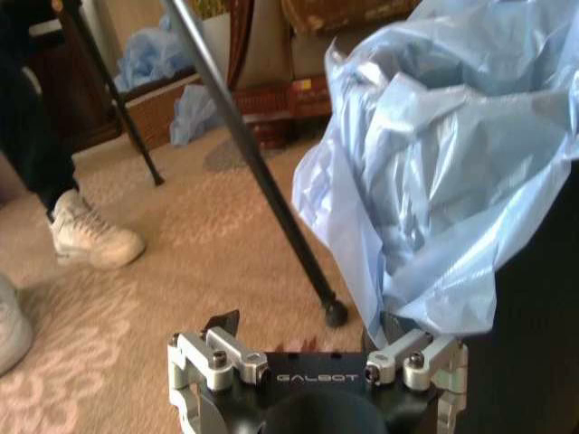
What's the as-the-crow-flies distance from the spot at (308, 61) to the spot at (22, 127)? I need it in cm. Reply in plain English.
Straight-line distance, the spot at (308, 61) to the spot at (22, 127): 67.7 centimeters.

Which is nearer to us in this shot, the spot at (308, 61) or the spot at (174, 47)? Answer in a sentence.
In the depth comparison of the spot at (308, 61) and the spot at (174, 47), the closer one is the spot at (308, 61).

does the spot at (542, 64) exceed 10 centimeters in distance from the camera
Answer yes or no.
Yes.

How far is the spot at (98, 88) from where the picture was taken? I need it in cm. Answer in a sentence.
From the viewpoint of this photo, the spot at (98, 88) is 176.5 centimeters away.

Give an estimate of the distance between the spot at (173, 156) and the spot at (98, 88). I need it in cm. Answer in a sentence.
The Euclidean distance from the spot at (173, 156) to the spot at (98, 88) measures 97.4 centimeters.

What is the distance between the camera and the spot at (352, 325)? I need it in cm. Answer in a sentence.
Looking through the camera, the spot at (352, 325) is about 42.7 centimeters away.

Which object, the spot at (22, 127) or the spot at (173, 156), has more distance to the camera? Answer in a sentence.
Checking the spot at (22, 127) against the spot at (173, 156), the farther from the camera turns out to be the spot at (173, 156).

